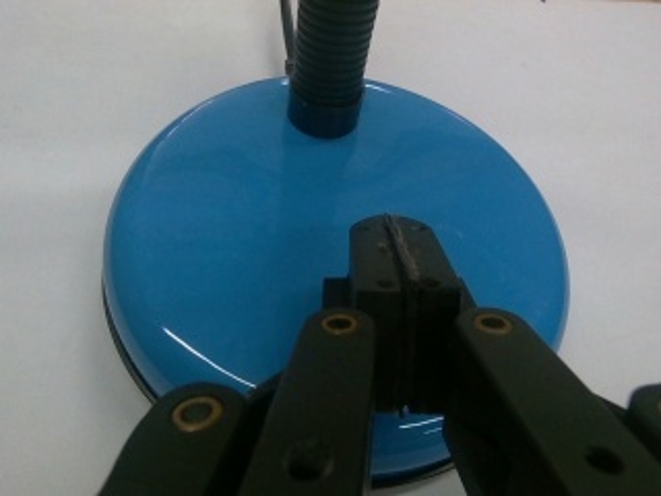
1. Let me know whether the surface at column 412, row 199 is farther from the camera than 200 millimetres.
no
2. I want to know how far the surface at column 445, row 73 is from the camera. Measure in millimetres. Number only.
224
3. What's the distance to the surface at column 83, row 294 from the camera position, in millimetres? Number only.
133
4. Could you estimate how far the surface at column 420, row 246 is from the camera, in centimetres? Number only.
9.1
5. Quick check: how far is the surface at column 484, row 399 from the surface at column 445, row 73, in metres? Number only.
0.198
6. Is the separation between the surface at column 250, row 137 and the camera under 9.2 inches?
yes
